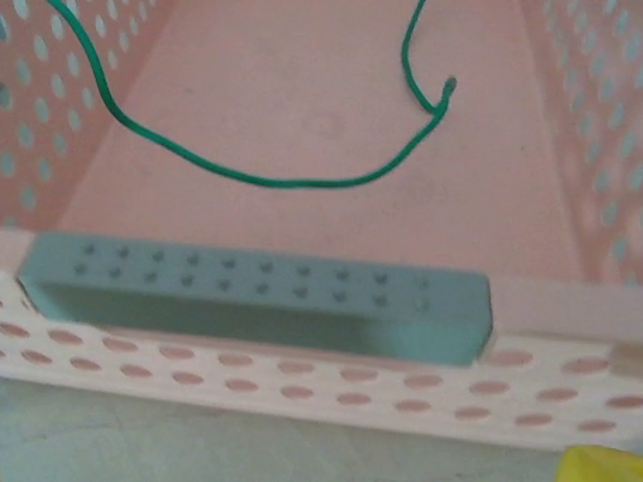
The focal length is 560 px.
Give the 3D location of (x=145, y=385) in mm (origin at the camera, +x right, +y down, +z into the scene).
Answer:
(-50, 41, 151)

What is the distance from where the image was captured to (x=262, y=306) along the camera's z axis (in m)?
0.088

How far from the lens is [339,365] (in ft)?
0.392

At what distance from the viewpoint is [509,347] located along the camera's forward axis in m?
0.104

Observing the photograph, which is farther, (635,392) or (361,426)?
(361,426)

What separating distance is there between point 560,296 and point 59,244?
0.275ft

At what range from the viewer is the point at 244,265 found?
0.300 feet

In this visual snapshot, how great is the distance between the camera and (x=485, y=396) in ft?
0.410

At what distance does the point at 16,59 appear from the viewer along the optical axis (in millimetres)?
178

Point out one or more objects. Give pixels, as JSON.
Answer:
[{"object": "green cable", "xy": [246, 178]}]

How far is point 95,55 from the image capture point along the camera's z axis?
0.214 m

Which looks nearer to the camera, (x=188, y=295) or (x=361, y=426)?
(x=188, y=295)

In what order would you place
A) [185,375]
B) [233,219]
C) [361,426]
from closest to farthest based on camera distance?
[185,375] → [361,426] → [233,219]

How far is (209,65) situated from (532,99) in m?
0.152

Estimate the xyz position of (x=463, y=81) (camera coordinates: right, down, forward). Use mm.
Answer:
(65, -74, 267)

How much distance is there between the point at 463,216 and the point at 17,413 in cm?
16.6

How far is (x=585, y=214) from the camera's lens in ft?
0.656

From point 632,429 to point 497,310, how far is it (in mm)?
73
